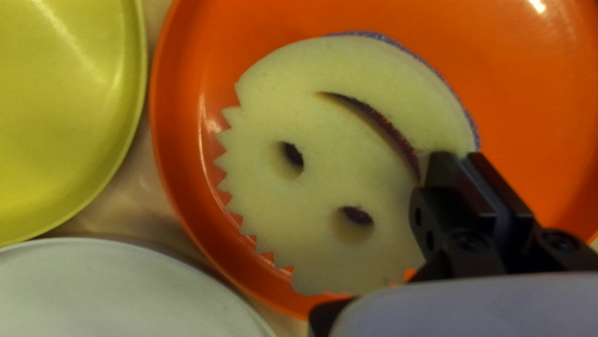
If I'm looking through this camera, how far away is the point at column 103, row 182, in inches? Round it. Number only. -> 9
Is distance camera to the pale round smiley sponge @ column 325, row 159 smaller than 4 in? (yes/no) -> no
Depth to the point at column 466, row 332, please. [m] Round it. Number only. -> 0.07
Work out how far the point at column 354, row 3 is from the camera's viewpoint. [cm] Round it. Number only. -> 22
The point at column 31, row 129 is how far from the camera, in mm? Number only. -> 238
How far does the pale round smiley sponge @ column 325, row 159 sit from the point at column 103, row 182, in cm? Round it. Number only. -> 13
